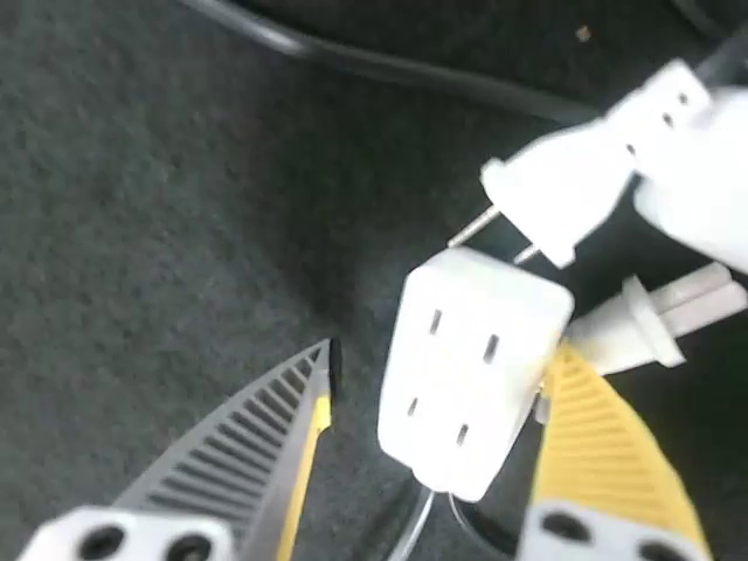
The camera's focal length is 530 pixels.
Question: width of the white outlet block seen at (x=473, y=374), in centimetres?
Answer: It's about 3.3 cm across.

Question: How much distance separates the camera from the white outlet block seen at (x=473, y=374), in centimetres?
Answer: It's roughly 11.5 cm from the lens.

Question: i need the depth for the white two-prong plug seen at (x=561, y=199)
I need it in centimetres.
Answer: Close to 10.3 cm.

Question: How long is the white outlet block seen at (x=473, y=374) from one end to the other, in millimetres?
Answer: 55 mm end to end.

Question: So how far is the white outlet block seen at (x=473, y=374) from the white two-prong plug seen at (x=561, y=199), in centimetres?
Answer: 4.1 cm

